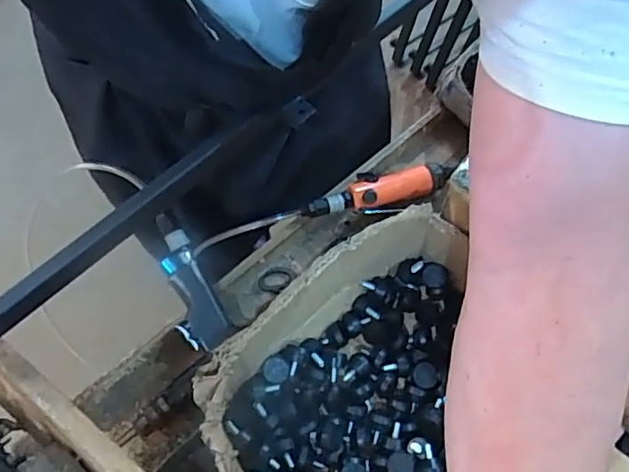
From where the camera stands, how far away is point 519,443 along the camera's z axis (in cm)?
29.7

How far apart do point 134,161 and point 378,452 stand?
0.419 metres

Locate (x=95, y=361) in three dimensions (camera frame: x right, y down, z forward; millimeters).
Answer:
(-393, 226, 1049)

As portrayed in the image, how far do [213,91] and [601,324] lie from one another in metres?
0.346

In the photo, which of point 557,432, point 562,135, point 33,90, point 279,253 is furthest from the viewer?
point 33,90

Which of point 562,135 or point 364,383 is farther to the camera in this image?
point 364,383

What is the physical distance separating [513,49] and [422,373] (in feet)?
1.371

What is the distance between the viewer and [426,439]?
58.3 centimetres

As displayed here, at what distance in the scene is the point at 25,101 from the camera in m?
1.745

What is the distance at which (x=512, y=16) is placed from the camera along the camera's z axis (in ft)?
0.871

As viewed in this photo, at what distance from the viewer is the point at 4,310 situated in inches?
19.07

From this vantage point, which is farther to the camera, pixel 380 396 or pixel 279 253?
pixel 279 253

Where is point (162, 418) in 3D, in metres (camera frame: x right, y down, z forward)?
(-0.173, 0.209, 0.663)

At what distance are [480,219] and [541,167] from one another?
0.177 ft

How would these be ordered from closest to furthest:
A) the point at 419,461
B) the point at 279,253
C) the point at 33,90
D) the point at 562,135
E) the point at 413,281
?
the point at 562,135 → the point at 419,461 → the point at 413,281 → the point at 279,253 → the point at 33,90

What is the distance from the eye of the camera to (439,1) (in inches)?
27.26

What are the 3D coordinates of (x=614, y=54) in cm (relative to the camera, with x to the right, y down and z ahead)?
(13.3, -8.1, 24.6)

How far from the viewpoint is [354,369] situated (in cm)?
62.9

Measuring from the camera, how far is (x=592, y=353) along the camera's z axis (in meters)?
0.286

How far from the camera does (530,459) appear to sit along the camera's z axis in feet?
0.969

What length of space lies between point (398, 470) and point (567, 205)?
0.385 m

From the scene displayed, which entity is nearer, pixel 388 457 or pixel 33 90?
pixel 388 457

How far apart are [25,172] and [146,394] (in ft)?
3.974
